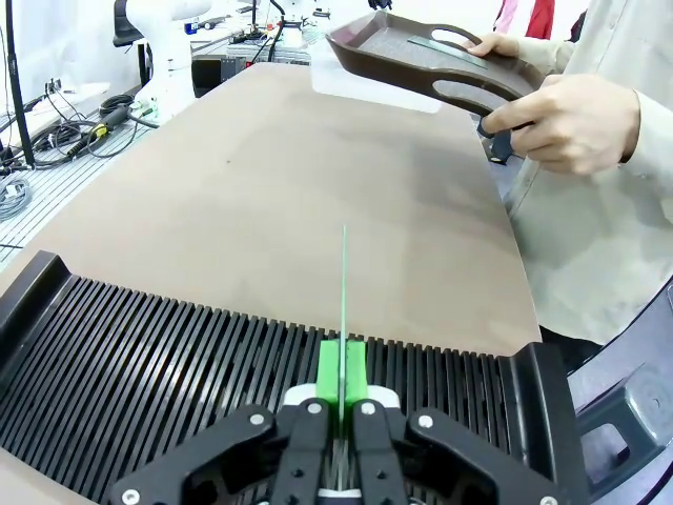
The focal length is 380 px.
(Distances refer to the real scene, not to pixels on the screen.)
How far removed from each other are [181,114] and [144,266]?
44.0 centimetres

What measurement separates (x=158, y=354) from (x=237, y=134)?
445mm

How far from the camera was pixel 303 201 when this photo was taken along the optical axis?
18.19 inches

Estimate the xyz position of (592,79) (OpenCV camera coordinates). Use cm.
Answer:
(21.3, -15.4, 23.4)

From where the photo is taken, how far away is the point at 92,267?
0.34 meters

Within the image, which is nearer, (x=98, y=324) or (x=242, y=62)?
(x=98, y=324)

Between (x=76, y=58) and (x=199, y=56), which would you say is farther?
(x=199, y=56)

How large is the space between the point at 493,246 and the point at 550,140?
0.20m

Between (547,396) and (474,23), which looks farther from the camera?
(474,23)

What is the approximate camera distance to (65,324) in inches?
10.24

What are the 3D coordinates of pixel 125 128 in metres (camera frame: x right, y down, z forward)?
(-0.594, -0.380, 0.895)

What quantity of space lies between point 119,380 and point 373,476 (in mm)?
239

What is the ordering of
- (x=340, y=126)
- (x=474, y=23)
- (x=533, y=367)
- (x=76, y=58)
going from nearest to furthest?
1. (x=533, y=367)
2. (x=340, y=126)
3. (x=76, y=58)
4. (x=474, y=23)

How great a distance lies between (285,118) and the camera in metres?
0.66

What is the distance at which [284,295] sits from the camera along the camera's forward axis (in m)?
0.35

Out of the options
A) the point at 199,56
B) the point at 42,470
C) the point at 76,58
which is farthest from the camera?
the point at 199,56

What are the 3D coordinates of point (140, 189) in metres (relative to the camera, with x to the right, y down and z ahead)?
(-0.264, -0.099, 0.452)

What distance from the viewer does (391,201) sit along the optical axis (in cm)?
48.3

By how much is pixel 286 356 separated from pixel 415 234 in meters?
0.23

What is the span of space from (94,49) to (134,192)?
3.14 meters

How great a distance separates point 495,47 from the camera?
0.53 metres

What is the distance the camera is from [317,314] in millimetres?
333

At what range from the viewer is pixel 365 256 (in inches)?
15.65
